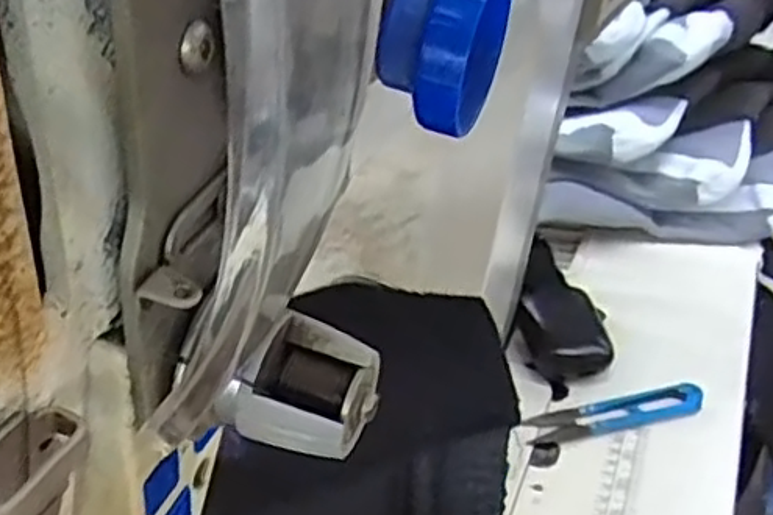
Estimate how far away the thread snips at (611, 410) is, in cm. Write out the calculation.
Edges: (522, 426), (699, 387)
True size ≈ 11.6 cm
Size in the image = √((699 - 522)² + (426 - 387)²) = 181 px
Focal length ≈ 880 px
Distance from the camera = focal length × true size / size in the image = 880 × 11.6 / 181 = 56.4 cm
